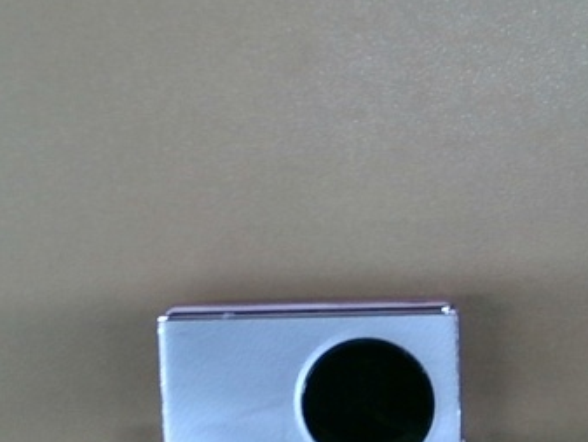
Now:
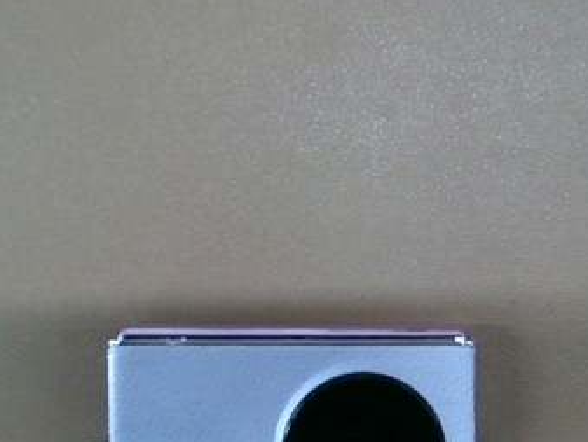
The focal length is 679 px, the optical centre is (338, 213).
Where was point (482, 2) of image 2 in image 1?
[432, 13]
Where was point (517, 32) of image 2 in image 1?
[464, 36]
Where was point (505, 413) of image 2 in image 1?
[477, 359]
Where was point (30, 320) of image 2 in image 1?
[78, 313]
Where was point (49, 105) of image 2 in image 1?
[76, 133]
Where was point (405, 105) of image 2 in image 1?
[373, 107]
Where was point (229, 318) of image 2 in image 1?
[241, 298]
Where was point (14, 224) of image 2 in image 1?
[57, 234]
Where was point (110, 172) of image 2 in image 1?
[132, 184]
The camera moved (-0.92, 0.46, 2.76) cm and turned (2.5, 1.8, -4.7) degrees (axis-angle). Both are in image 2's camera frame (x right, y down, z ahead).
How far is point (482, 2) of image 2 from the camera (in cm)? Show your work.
Match in image 1: (432, 13)
Lens distortion: small
Without the rotation = (432, 13) rotated by (-2.5, -1.8, 4.7) degrees = (424, 53)
Parallax in x = 424 - 482 = -58 px
Pixels from centre = 424 - 338 = 86 px
Depth = (focal length * move right - pixels from centre * move ahead) / parallax = (679 * (-0.92) - 86 * 2.76) / (-58) = (-624.68 - 237.36) / (-58) = -862.04 / (-58) = 14.9 cm
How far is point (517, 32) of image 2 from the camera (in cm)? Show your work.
Match in image 1: (464, 36)
Lens distortion: small
Without the rotation = (464, 36) rotated by (-2.5, -1.8, 4.7) degrees = (454, 78)
Parallax in x = 454 - 517 = -63 px
Pixels from centre = 454 - 338 = 116 px
Depth = (focal length * move right - pixels from centre * move ahead) / parallax = (679 * (-0.92) - 116 * 2.76) / (-63) = (-624.68 - 320.16) / (-63) = -944.84 / (-63) = 15.0 cm
